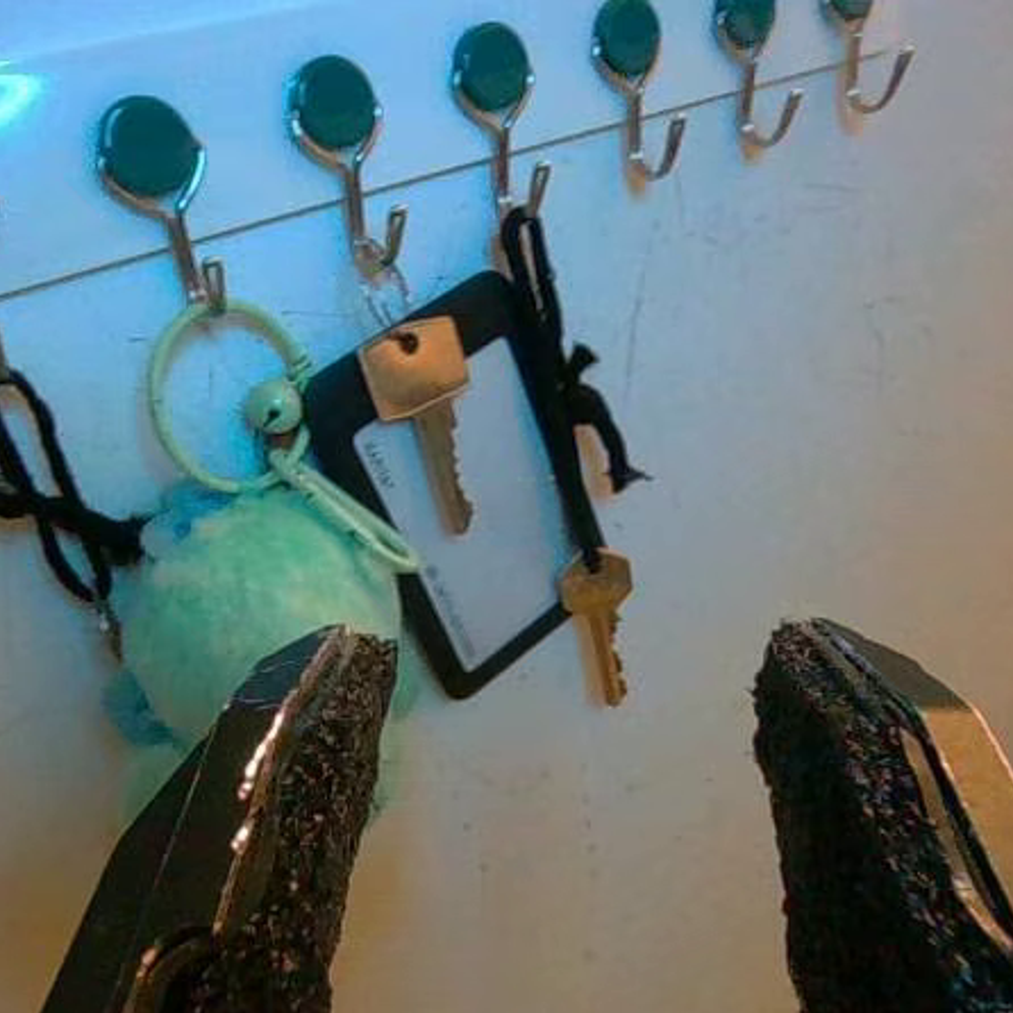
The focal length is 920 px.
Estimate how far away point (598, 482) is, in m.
0.274
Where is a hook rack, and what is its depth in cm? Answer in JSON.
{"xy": [148, 153], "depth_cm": 18.8}
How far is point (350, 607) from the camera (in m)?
0.206
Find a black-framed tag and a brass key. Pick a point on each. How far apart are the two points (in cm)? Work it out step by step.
Black-framed tag: pixel (480, 603), depth ≈ 26.1 cm
Brass key: pixel (414, 364), depth ≈ 22.2 cm
Offset in the image plane ≈ 6.2 cm
Depth offset = 26.1 − 22.2 = 3.9 cm
Distance = √(offset in the image plane² + depth offset²) = √(6.2² + 3.9²) = 7.3 cm
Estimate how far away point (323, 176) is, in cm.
21.1
